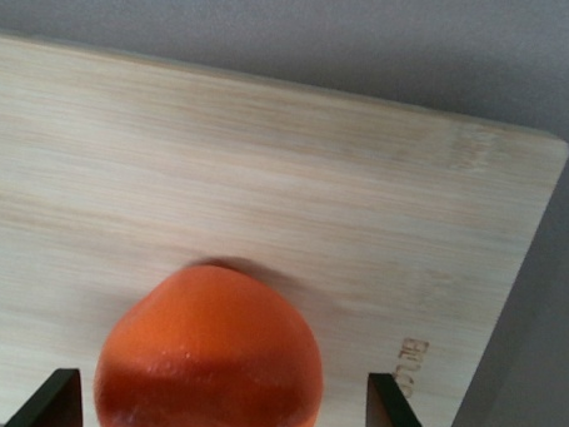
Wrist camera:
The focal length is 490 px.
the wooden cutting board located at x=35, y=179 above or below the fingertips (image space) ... above
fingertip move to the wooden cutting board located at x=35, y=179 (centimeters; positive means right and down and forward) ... [-7, -7, 2]
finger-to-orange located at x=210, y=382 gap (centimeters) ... 3
